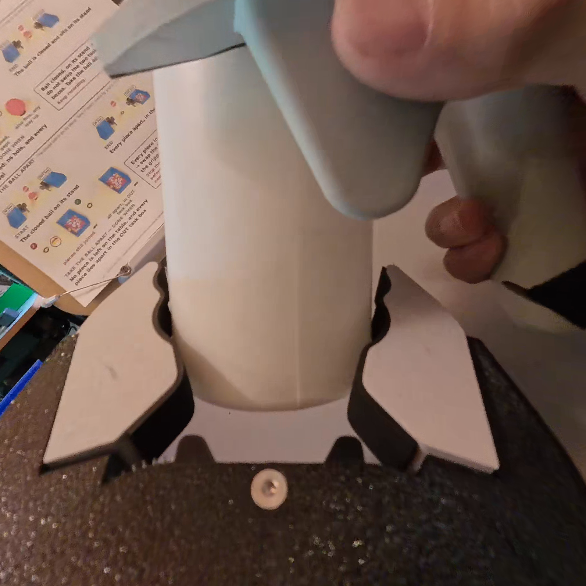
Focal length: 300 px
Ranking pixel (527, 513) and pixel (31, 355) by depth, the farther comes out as pixel (31, 355).
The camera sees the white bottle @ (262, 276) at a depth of 76 millimeters.
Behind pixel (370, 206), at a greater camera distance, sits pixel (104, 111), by 247 millimeters.
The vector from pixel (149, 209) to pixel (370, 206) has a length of 312 millimeters.
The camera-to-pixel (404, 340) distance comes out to 86 millimeters.
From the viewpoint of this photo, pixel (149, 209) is 312 millimeters away.
